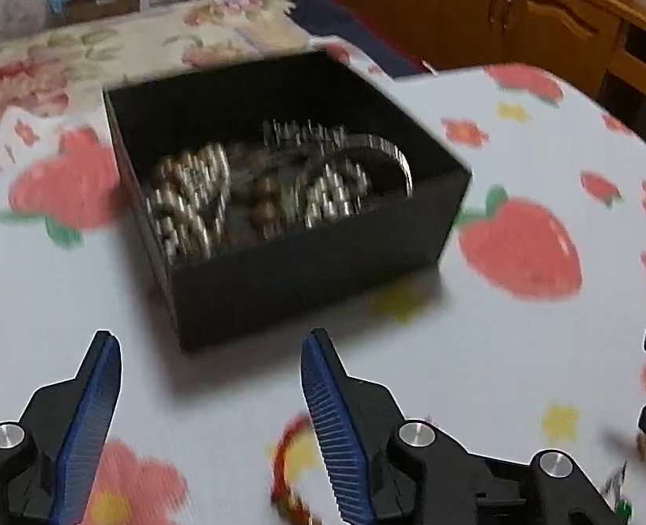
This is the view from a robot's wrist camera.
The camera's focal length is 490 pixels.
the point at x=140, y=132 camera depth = 0.23 m
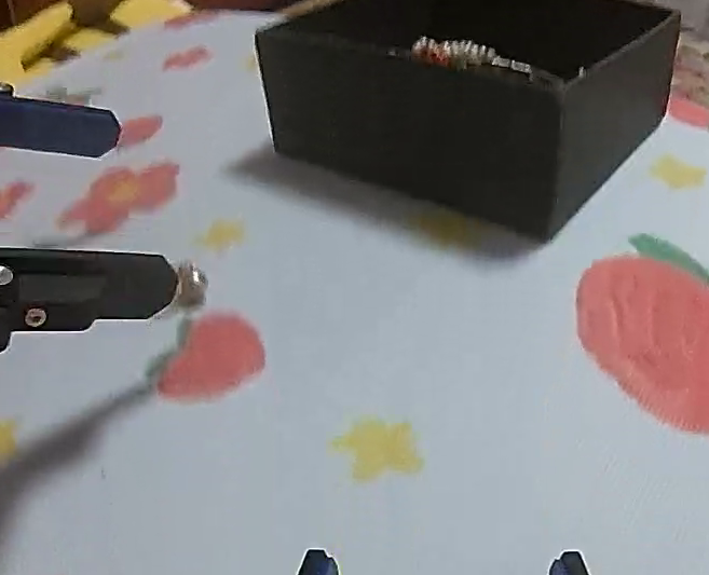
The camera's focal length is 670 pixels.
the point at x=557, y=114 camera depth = 0.18 m
